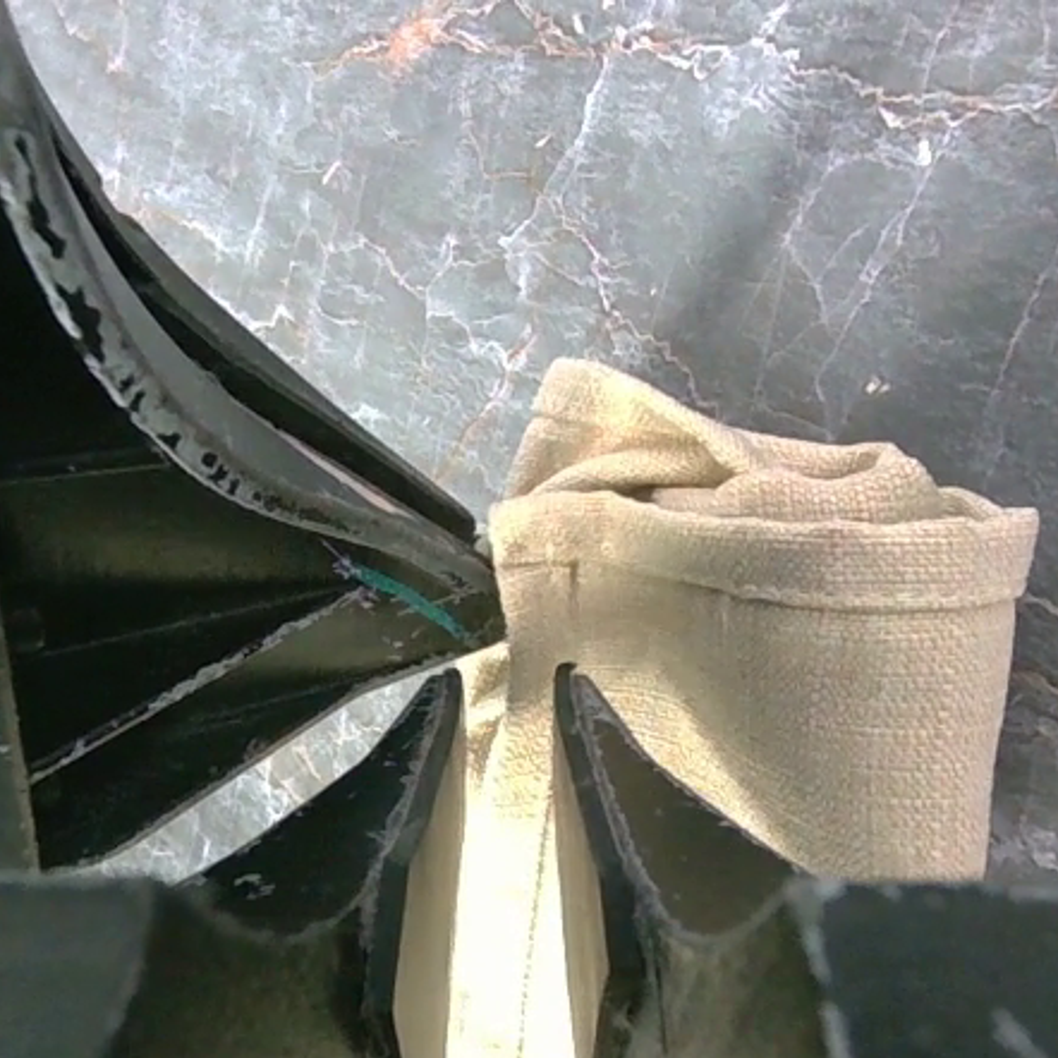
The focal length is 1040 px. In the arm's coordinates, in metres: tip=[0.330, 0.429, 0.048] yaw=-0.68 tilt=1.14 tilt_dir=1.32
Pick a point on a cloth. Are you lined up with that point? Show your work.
Cloth: at (774, 587)
Going straight down, the gripper lands at: (508, 694)
Error right in the picture ~ 0.039 m
Error up in the picture ~ 0.014 m
Picture right, in the arm's axes = (cos(yaw), sin(yaw)) = (cos(-0.68), sin(-0.68)) = (0.778, -0.629)
Picture up, in the arm's axes = (-sin(yaw), cos(yaw)) = (0.629, 0.778)
Move = error right * picture right + error up * picture up = 0.039 * (0.778, -0.629) + 0.014 * (0.629, 0.778) = (0.039, -0.014) m
New position = tip + move = (0.330, 0.429) + (0.039, -0.014) = (0.369, 0.415) m
Distance to move = sqrt(0.039**2 + (-0.014)**2) = 0.041 m
Lined up (within 0.02 m)? 0.041 >= 0.02, so no
